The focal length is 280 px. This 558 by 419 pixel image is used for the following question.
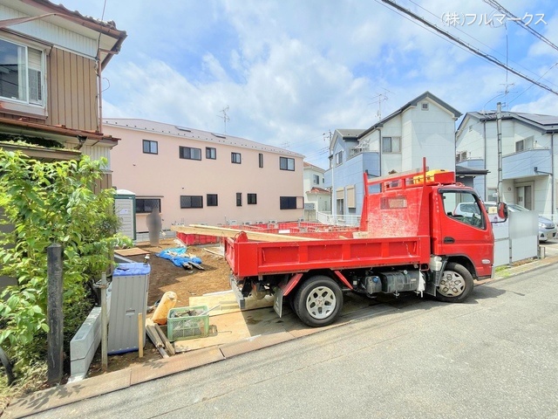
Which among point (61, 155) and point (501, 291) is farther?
point (501, 291)

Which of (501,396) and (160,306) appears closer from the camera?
(501,396)

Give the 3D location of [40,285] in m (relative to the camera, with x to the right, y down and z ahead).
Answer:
(-2.62, 0.83, 3.05)

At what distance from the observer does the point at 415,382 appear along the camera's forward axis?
2.80 meters

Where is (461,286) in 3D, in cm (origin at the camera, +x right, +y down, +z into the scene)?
(337, 142, 511)

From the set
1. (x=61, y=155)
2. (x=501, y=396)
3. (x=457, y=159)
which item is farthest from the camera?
(x=457, y=159)

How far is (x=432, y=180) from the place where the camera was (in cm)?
502

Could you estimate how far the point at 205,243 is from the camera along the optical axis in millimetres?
13109

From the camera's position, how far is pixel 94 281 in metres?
4.24

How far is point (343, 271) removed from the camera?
462cm

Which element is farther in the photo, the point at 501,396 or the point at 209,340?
the point at 209,340

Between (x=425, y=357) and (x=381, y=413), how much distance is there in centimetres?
123

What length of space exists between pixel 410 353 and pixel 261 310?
2532mm

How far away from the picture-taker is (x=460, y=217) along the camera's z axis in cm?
519

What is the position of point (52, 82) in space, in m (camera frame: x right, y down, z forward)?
(-5.09, -2.85, 6.24)

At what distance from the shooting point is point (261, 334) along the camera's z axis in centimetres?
407

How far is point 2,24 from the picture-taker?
5375 millimetres

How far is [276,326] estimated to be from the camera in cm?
434

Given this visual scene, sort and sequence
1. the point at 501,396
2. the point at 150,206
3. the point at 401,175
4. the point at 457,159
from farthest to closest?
1. the point at 457,159
2. the point at 150,206
3. the point at 401,175
4. the point at 501,396

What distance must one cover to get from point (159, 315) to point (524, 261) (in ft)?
35.1

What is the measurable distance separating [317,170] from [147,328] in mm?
36697

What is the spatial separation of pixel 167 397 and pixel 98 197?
254 centimetres

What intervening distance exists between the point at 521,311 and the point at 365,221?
10.3 feet
